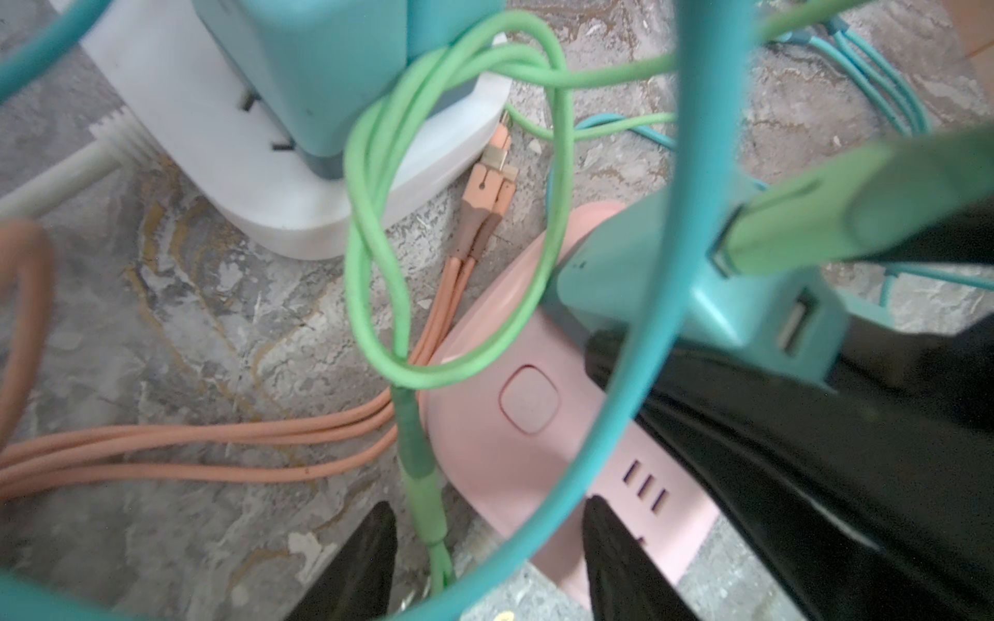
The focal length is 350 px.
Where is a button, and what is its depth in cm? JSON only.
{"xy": [529, 395], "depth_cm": 9.6}
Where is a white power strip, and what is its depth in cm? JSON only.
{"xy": [150, 46], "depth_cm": 8.0}
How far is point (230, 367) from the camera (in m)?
0.103
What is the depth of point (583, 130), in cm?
15.0
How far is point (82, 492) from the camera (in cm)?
9.0
